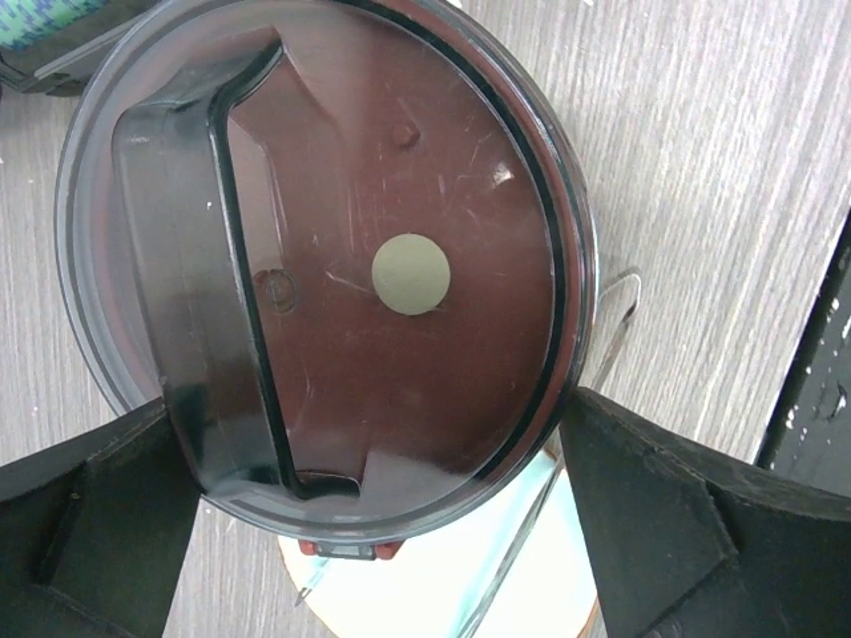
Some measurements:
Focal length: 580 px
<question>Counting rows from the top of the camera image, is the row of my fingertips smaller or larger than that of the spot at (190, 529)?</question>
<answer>smaller</answer>
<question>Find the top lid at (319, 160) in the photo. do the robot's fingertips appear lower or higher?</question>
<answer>lower</answer>
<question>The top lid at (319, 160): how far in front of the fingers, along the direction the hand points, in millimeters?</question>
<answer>about 26 mm</answer>
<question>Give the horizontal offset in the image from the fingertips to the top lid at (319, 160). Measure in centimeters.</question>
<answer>left 1.4 cm</answer>
